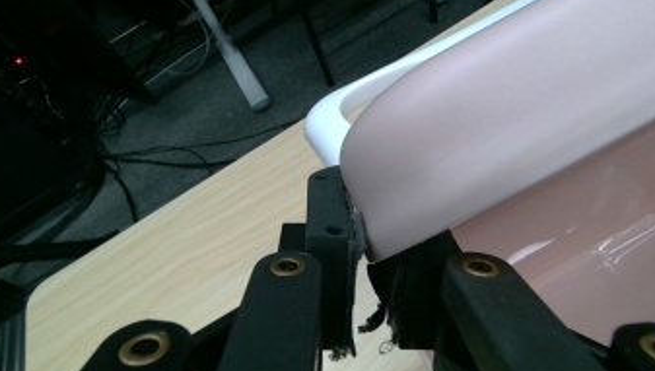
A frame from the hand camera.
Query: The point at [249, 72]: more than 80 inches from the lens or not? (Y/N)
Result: N
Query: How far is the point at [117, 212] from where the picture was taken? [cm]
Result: around 141 centimeters
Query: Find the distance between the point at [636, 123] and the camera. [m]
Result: around 0.07 meters
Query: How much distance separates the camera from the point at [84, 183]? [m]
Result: around 1.49 meters
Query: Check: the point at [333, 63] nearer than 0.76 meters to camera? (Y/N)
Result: N
